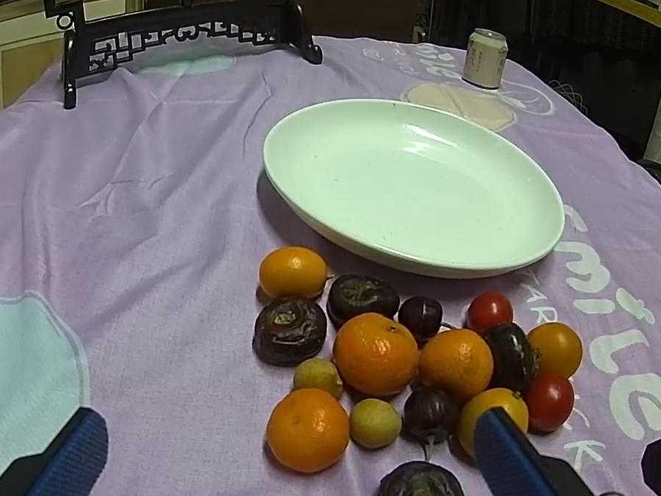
Q: Suppose a depth-based mist overlay is applied to the picture. Which of the orange near [307, 436] or the can near [486, 59] would be hidden more by the mist?
A: the can
Q: If this image were shown on a transparent display and viewed from its back, is the orange near [307, 436] to the right or left of the can near [486, 59]?
A: right
Q: Going sideways from the left border of the picture to the orange near [307, 436], would the path cross the can near [486, 59]'s horizontal position?
A: no
Q: With image rows numbered from the top starting at zero, is the row number of the can near [486, 59] smaller than that of the orange near [307, 436]?
A: yes
